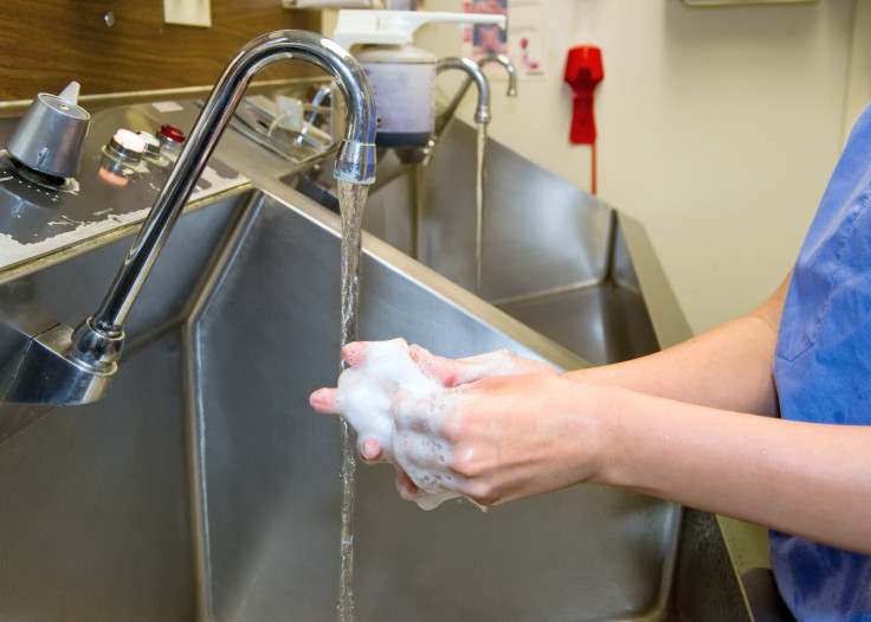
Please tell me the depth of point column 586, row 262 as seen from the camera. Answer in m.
~1.934 meters.

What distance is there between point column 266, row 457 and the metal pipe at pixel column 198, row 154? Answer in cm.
~37.0 centimeters.

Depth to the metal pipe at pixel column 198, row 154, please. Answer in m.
~0.833 meters.

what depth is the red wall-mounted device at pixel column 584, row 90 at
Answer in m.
~2.290 meters.

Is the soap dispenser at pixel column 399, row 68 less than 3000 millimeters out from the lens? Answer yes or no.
Yes.

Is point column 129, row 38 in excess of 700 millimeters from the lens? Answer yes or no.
Yes.

